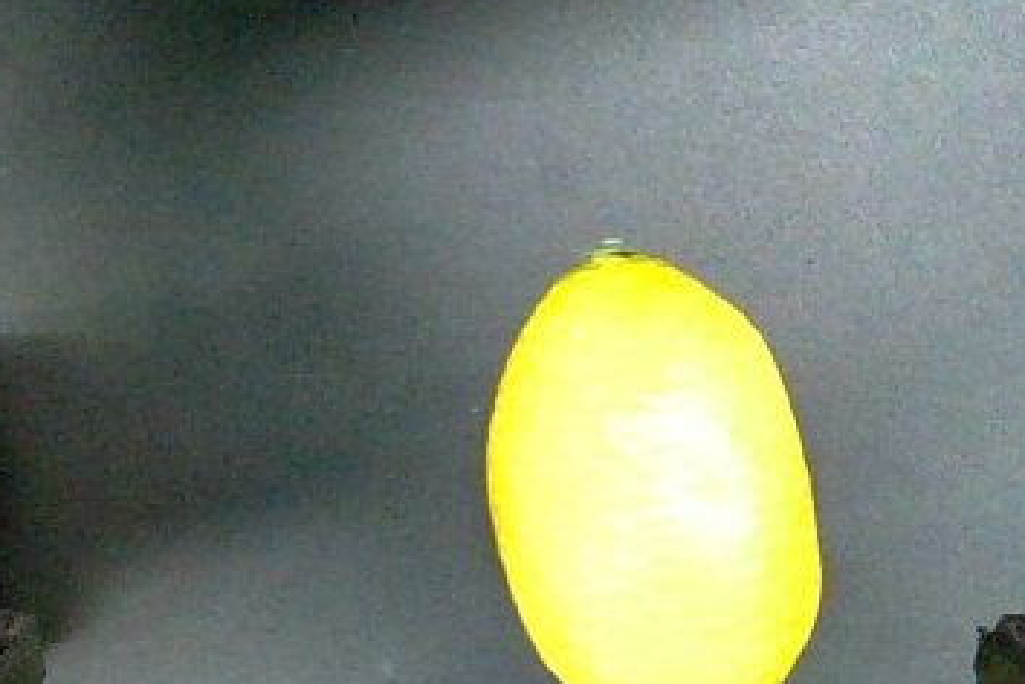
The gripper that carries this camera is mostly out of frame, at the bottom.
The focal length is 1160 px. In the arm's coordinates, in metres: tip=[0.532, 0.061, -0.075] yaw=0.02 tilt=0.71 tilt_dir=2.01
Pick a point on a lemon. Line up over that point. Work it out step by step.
Lemon: pixel (658, 494)
Where the gripper would land: (627, 605)
Gap right in the image ≈ 0.005 m
Gap up in the image ≈ 0.017 m
Image right, in the arm's axes = (cos(yaw), sin(yaw)) = (cos(0.02), sin(0.02)) = (1.000, 0.020)
Image up, in the arm's axes = (-sin(yaw), cos(yaw)) = (-0.020, 1.000)
Move = gap right × image right + gap up × image up = 0.005 × (1.000, 0.020) + 0.017 × (-0.020, 1.000) = (0.005, 0.017) m
Goal = tip + move = (0.532, 0.061) + (0.005, 0.017) = (0.537, 0.078) m
Length of the move = √(0.005² + 0.017²) = 0.018 m
Lined up already (within 0.02 m)? 0.018 < 0.02, so yes
